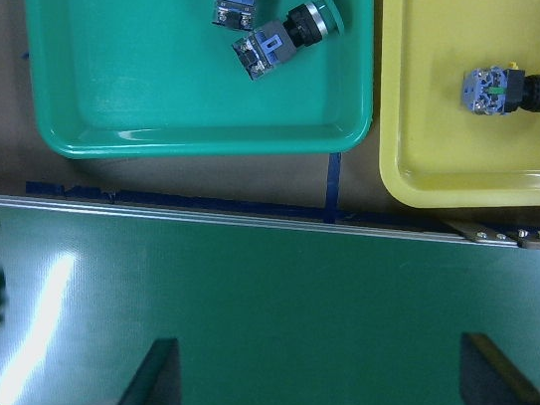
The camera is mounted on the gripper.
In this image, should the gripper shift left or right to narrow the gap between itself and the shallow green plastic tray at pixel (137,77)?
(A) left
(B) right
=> A
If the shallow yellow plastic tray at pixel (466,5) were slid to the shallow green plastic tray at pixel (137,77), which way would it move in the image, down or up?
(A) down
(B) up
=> A
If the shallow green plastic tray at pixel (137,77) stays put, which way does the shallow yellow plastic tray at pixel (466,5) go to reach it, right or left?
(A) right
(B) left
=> B
